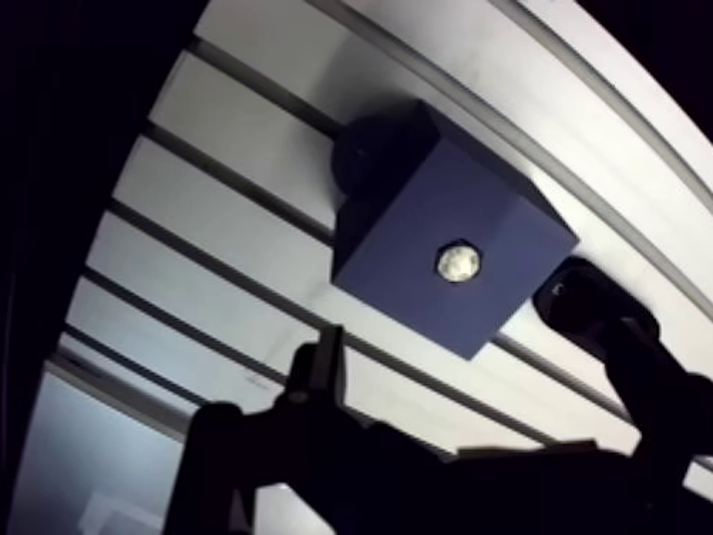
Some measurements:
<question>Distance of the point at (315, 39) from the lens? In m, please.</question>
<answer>0.240</answer>
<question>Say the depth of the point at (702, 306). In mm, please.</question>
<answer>324</answer>
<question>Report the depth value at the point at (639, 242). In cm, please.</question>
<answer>29.8</answer>
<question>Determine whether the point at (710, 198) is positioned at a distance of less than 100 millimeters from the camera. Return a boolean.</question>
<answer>false</answer>
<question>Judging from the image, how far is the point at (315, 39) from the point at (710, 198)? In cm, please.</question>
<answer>24.9</answer>
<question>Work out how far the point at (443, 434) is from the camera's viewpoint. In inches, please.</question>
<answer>14.3</answer>
